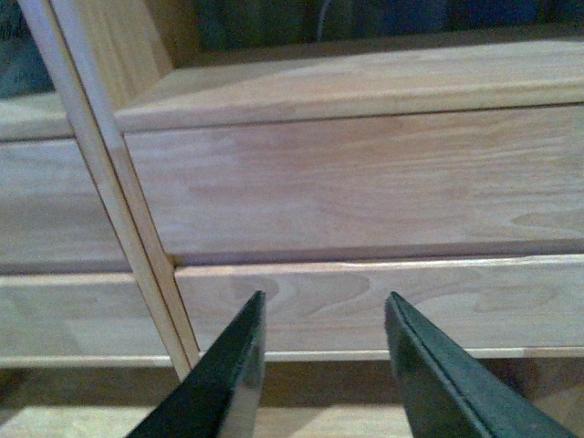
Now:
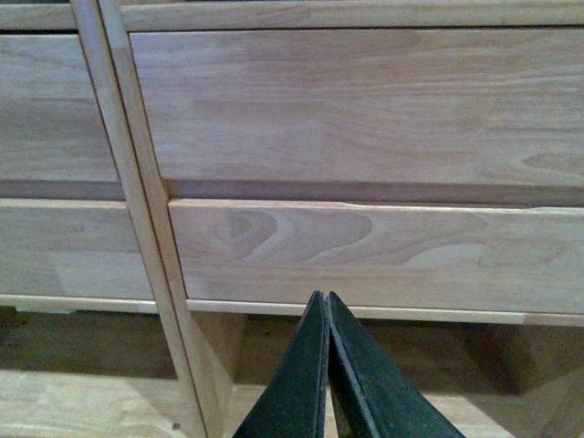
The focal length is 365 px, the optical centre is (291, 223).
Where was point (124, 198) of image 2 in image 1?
[132, 272]
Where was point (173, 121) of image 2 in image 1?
[172, 206]
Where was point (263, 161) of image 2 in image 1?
[261, 234]
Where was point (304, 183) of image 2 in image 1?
[302, 250]
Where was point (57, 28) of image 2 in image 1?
[56, 135]
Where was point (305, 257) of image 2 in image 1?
[308, 312]
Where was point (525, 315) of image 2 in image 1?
[524, 349]
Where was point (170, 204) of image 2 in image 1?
[176, 275]
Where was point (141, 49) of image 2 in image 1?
[137, 148]
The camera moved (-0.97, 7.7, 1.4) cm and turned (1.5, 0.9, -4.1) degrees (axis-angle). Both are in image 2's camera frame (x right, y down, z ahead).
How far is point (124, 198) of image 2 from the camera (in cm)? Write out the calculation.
Match in image 1: (132, 272)
Lens distortion: small
With the camera's turn undone = (132, 272) rotated by (-1.5, -0.9, 4.1) degrees = (121, 270)
Parallax in y = 270 - 198 = 72 px
Pixels from centre = 270 - 223 = 47 px
Depth = (focal length * move down - pixels from centre * move ahead) / parallax = (365 * 7.7 - 47 * 1.4) / 72 = (2810.5 - 65.8) / 72 = 2744.7 / 72 = 38.1 cm
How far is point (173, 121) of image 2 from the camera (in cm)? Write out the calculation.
Match in image 1: (172, 206)
Lens distortion: small
With the camera's turn undone = (172, 206) rotated by (-1.5, -0.9, 4.1) degrees = (167, 207)
Parallax in y = 207 - 121 = 86 px
Pixels from centre = 207 - 223 = -16 px
Depth = (focal length * move down - pixels from centre * move ahead) / parallax = (365 * 7.7 - (-16) * 1.4) / 86 = (2810.5 - (-22.4)) / 86 = 2832.9 / 86 = 32.9 cm
